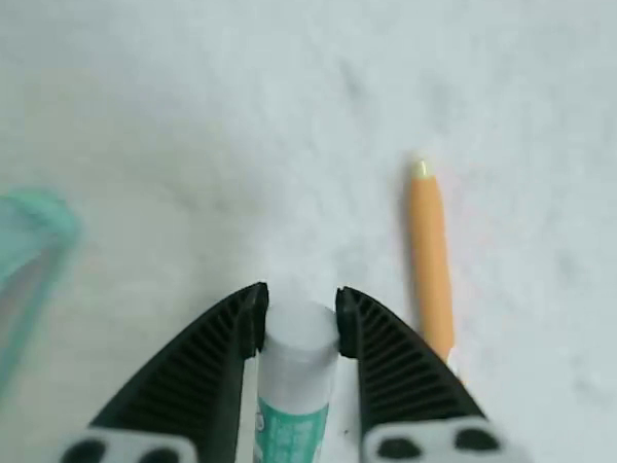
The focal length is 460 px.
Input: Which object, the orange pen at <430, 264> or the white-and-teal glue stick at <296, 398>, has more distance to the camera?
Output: the orange pen
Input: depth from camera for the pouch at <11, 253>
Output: approx. 0.17 metres
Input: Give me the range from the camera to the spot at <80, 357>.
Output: approx. 0.19 metres
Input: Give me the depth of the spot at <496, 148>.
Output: approx. 0.15 metres
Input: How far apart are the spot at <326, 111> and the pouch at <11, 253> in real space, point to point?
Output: approx. 0.12 metres
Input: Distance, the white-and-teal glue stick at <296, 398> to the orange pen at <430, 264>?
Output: approx. 0.07 metres
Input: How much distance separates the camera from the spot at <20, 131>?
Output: approx. 0.15 metres
